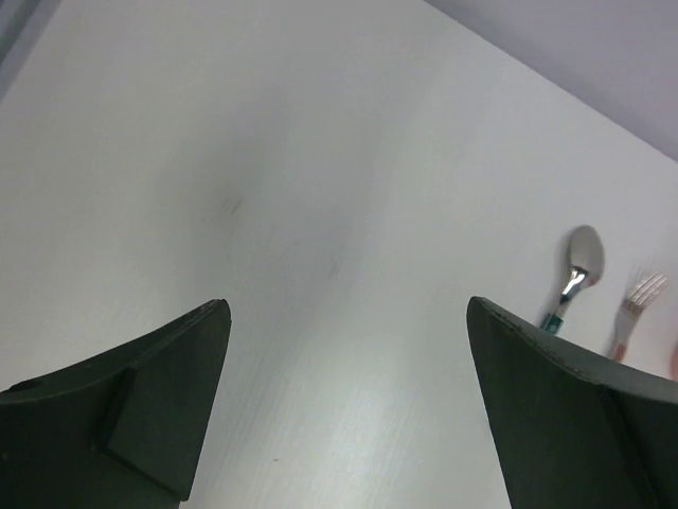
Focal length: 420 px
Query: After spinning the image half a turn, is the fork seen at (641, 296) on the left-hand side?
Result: Yes
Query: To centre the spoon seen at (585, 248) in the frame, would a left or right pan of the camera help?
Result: Right
